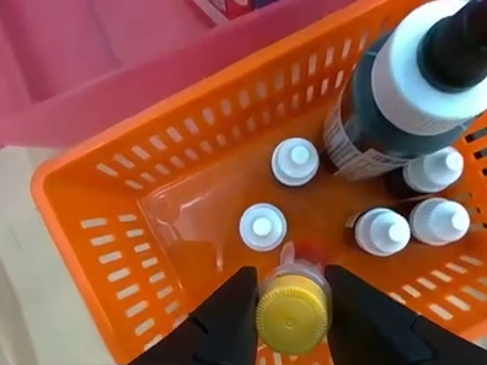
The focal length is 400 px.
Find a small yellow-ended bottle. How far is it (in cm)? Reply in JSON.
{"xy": [294, 312], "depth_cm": 8.6}
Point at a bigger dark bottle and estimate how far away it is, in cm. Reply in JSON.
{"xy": [431, 75], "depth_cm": 8.5}
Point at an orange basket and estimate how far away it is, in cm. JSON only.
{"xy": [144, 196], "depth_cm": 18.2}
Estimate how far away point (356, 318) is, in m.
0.080
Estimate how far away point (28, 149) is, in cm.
18.8
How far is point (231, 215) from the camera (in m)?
0.183
